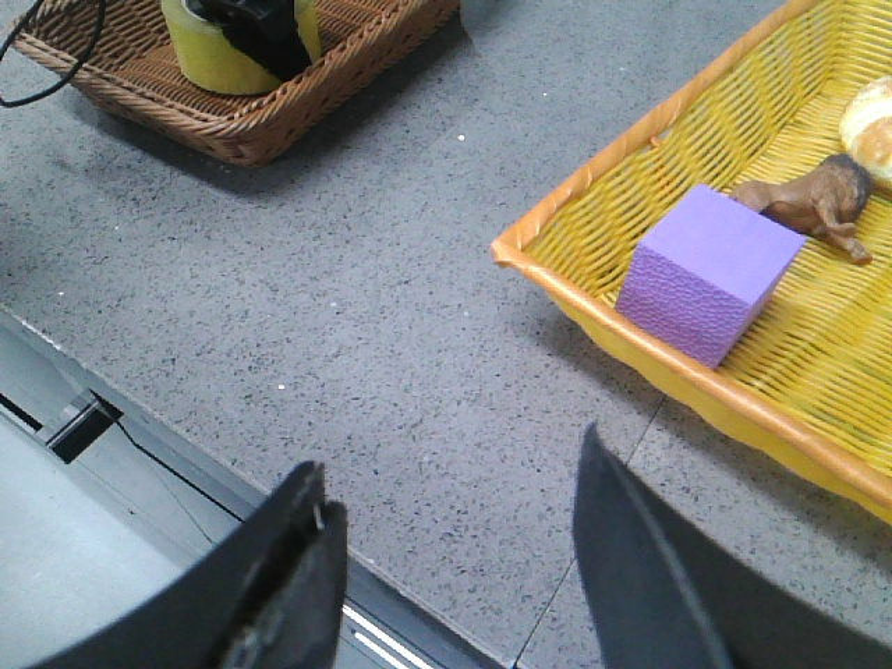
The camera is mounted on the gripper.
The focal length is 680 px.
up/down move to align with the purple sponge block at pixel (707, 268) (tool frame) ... 2.0 centimetres down.
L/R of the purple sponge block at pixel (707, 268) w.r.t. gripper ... Right.
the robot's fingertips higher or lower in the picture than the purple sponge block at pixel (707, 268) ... Lower.
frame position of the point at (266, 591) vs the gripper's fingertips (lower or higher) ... Lower.
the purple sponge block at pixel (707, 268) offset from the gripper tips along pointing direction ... 21.2 centimetres.
